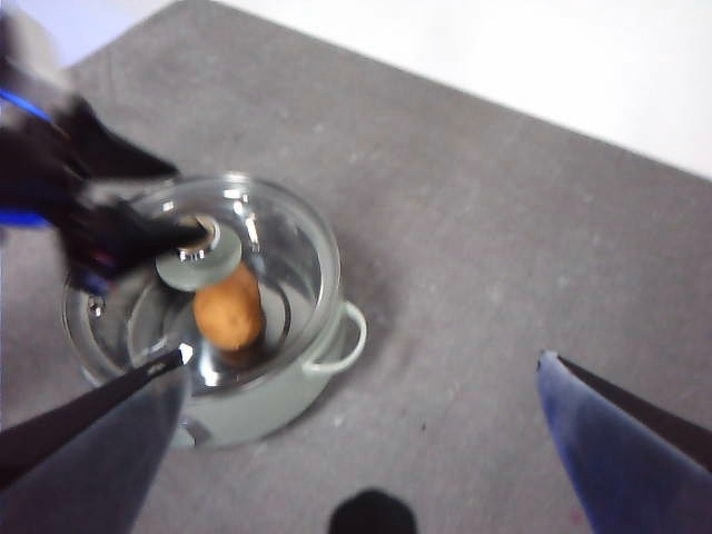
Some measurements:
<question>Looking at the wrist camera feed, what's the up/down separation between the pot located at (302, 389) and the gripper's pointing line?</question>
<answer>In the wrist view, the vertical jog that puts the tool tip in line with the pot is 19.5 centimeters down.</answer>
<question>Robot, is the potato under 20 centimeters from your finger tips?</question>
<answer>No</answer>
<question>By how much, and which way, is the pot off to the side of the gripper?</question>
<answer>The arm's lateral step to align the jaws with the pot is 5.6 centimeters left.</answer>
